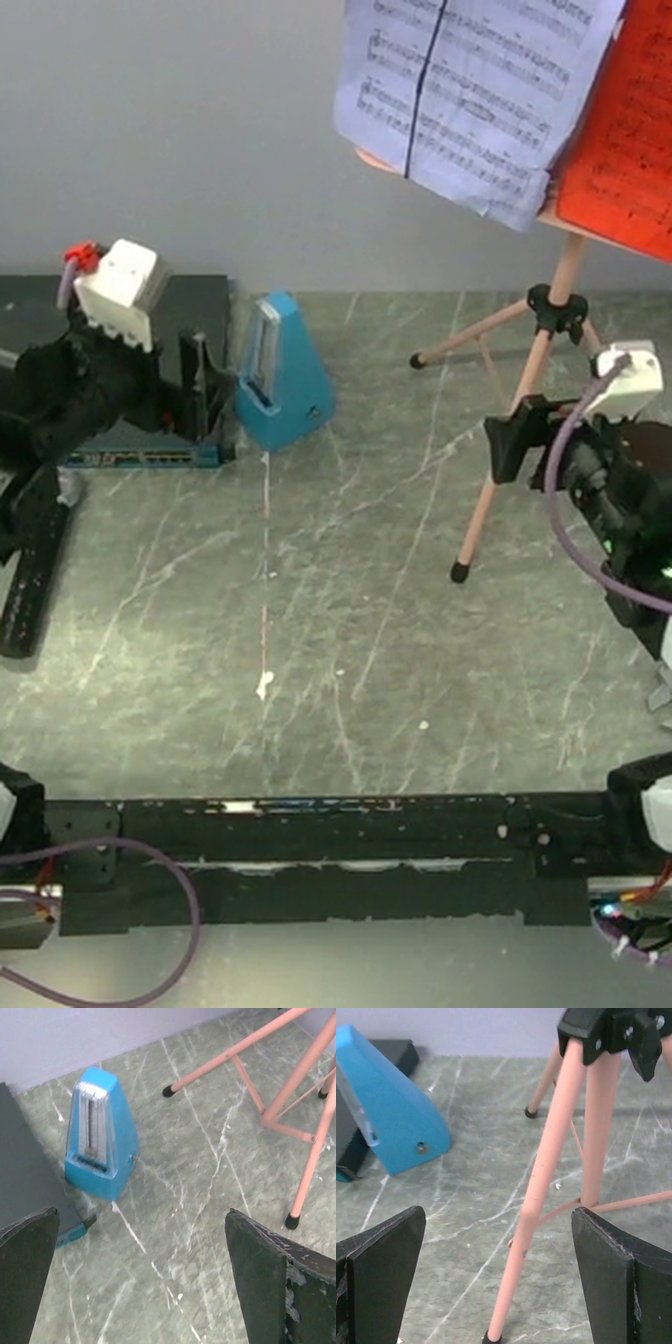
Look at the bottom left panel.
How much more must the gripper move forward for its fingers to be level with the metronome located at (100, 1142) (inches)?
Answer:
7.8 in.
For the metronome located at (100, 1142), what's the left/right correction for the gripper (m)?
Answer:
Left: 0.063 m.
